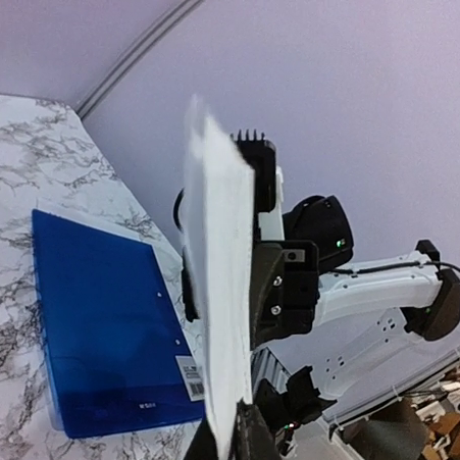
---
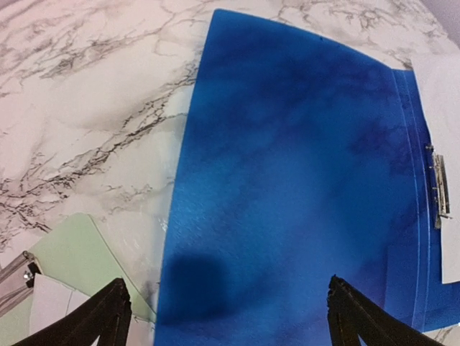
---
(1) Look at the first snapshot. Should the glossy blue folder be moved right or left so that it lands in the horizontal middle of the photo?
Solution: right
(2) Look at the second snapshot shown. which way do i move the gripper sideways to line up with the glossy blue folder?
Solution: right
